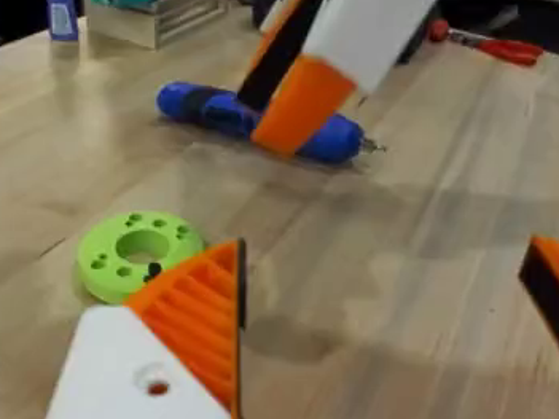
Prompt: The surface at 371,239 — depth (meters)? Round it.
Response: Approx. 0.48 m.

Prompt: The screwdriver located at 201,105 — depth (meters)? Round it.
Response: Approx. 0.57 m.

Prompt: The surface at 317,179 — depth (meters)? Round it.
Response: Approx. 0.54 m.

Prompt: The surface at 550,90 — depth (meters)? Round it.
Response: Approx. 0.78 m.

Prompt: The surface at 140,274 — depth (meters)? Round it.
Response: Approx. 0.38 m.

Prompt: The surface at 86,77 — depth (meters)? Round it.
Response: Approx. 0.67 m.

